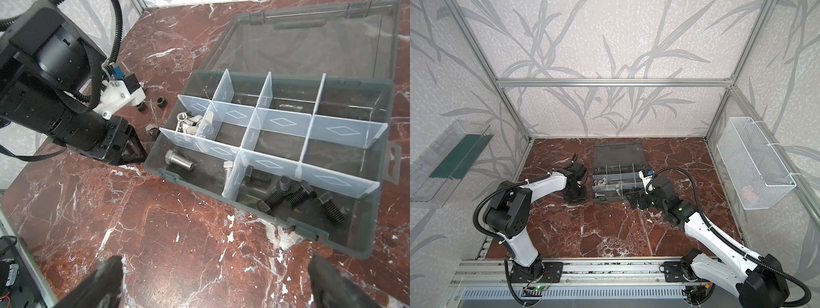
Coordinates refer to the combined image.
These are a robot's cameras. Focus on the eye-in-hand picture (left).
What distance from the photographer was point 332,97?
0.271m

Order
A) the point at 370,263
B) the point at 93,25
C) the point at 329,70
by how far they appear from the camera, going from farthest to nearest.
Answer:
the point at 93,25
the point at 329,70
the point at 370,263

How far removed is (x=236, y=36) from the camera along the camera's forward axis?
43.0cm

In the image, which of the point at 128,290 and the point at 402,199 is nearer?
the point at 402,199

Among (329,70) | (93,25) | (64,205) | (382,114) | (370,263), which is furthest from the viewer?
(93,25)

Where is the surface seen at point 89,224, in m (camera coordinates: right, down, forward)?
(-0.217, 0.124, 0.364)

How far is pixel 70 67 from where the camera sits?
8.10 inches

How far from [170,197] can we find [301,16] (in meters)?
0.420

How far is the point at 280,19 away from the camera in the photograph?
1.308ft

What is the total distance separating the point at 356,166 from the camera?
0.233 m

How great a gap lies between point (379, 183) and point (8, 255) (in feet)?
2.055

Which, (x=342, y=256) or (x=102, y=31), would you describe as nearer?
(x=342, y=256)

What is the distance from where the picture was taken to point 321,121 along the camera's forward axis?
0.228 m

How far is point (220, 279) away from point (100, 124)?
0.262 m

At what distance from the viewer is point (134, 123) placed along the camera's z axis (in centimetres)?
43.9

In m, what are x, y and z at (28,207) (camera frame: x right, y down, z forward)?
(-0.412, 0.117, 0.458)

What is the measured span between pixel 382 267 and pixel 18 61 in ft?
1.351

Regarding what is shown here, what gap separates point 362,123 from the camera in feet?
0.667

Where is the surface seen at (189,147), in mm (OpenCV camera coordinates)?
(-27, -10, 335)

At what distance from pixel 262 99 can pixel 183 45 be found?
32.1cm

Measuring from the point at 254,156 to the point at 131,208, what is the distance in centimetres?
23.4

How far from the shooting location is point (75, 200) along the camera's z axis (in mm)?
407

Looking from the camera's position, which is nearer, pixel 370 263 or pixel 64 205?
pixel 370 263
